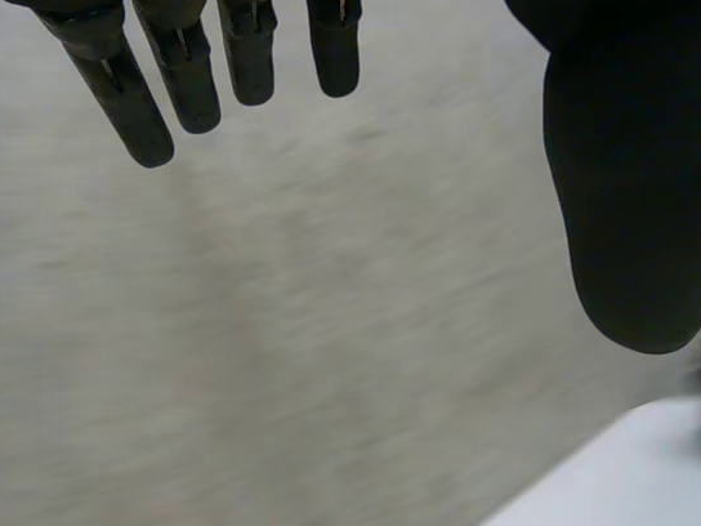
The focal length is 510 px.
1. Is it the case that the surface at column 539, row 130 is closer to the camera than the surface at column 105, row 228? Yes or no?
No.
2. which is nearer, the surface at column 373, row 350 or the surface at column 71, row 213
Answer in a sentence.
The surface at column 71, row 213 is nearer the lens.
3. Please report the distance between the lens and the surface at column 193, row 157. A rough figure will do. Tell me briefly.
Around 637 millimetres.
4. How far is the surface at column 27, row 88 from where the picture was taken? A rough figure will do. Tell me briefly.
Roughly 561 millimetres from the viewpoint.
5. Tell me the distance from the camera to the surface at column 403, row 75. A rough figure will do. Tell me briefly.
Roughly 856 millimetres from the viewpoint.
